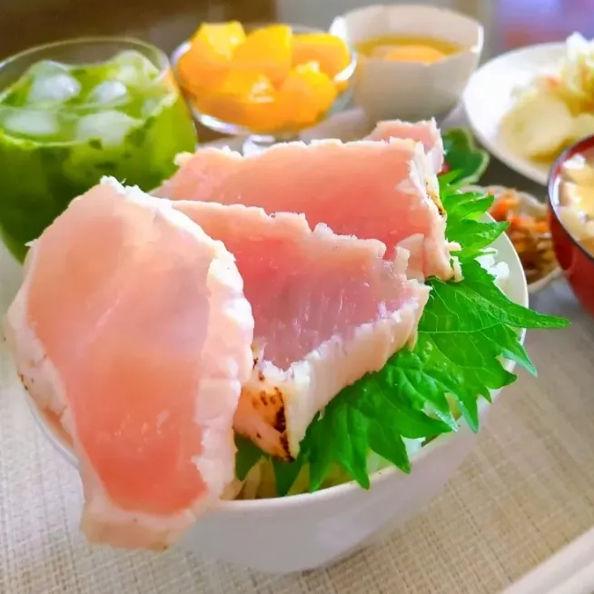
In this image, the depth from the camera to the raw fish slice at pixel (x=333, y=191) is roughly 32.6 centimeters.
